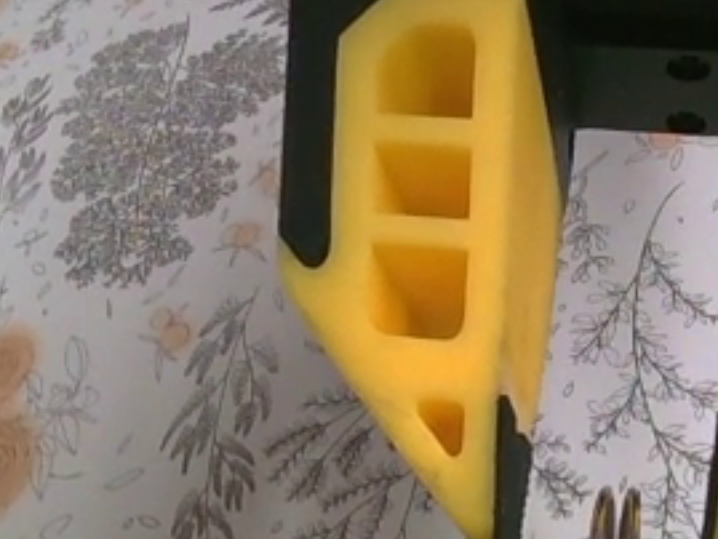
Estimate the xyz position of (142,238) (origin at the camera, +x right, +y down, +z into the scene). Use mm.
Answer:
(-81, -12, 424)

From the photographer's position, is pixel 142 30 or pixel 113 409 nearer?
pixel 113 409

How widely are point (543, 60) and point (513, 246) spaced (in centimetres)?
3.0

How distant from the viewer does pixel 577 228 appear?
36.0cm

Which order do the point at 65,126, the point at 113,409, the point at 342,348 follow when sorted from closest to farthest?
the point at 342,348
the point at 113,409
the point at 65,126

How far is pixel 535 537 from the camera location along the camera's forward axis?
29.6cm

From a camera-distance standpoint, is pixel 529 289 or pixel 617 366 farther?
pixel 617 366

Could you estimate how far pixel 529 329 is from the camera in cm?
12.6

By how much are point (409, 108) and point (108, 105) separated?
38.4 centimetres

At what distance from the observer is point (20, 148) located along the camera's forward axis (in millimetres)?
483

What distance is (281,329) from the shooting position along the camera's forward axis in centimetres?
37.3

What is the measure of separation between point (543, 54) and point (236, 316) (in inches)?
10.48

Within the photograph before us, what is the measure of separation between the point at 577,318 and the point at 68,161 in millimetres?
240

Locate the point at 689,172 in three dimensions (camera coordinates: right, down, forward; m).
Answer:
(0.118, -0.035, 0.361)

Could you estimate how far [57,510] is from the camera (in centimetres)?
35.6

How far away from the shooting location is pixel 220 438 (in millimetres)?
353

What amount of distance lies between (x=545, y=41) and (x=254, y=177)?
301 millimetres

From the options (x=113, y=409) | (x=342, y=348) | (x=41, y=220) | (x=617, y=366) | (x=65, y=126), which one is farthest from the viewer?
(x=65, y=126)

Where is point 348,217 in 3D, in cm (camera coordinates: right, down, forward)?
(-0.1, -0.6, 11.5)

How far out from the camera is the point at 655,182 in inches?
14.25

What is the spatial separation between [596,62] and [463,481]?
0.074m

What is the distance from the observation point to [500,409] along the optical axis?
0.110 meters

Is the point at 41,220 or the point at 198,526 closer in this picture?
the point at 198,526
